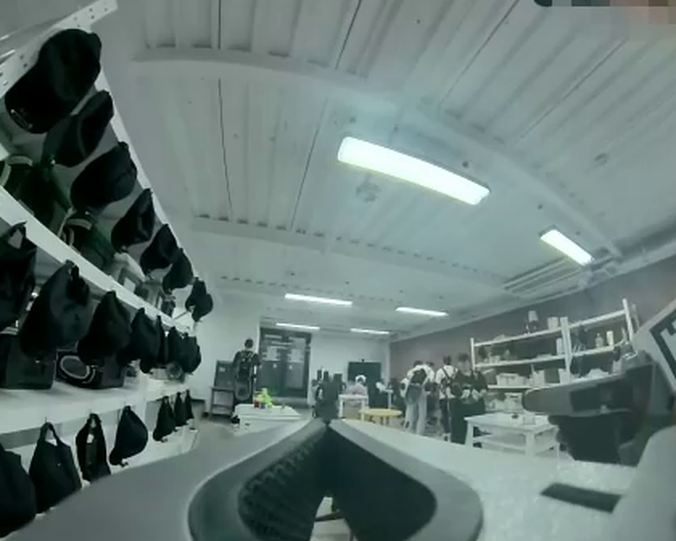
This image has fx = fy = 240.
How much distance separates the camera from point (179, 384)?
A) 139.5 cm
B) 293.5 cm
A) 139.5 cm
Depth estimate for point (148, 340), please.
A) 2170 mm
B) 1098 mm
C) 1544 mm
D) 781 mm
D) 781 mm
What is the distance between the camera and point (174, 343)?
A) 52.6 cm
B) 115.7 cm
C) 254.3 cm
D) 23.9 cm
B) 115.7 cm
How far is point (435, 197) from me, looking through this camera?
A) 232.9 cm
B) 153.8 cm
A) 232.9 cm
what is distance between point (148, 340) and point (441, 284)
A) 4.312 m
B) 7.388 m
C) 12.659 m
A) 4.312 m
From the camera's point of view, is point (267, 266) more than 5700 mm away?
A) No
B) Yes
A) No
